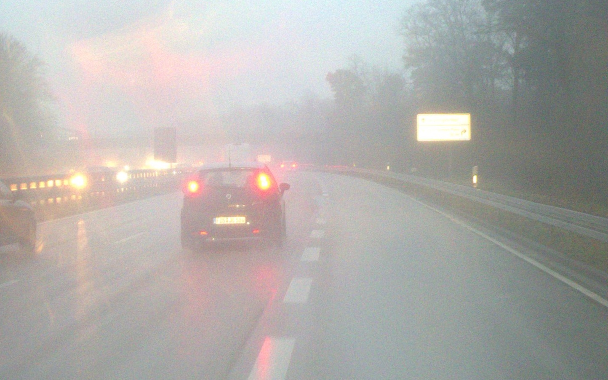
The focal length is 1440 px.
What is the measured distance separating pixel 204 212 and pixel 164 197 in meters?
0.66

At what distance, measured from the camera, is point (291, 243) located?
22.4m

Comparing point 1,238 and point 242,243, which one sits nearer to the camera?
point 1,238

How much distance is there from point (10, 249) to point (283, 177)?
4458 millimetres

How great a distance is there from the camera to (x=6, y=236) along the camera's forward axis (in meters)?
20.4

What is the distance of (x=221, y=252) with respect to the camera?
22443 millimetres

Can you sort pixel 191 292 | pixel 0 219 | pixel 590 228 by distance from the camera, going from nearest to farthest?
1. pixel 0 219
2. pixel 191 292
3. pixel 590 228

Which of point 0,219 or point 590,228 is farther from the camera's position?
point 590,228

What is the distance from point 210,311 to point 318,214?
225 centimetres

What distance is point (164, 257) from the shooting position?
73.4 feet

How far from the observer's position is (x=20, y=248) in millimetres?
20455

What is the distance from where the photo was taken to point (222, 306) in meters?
22.4

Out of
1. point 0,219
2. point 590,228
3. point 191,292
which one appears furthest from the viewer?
point 590,228

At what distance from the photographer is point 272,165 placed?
22432 millimetres

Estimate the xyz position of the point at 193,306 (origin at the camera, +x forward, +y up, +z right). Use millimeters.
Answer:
(22329, -1790, -1709)

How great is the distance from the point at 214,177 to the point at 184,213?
2.36ft

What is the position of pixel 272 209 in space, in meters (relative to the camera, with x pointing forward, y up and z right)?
(22.47, -0.30, -0.49)

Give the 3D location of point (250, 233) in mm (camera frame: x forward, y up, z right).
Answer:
(22398, -669, -825)

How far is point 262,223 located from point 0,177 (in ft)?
13.9

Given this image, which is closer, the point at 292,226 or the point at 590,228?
the point at 292,226

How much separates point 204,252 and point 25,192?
3237mm

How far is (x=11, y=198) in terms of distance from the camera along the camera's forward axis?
2026cm

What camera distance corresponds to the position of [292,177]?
22.6 meters
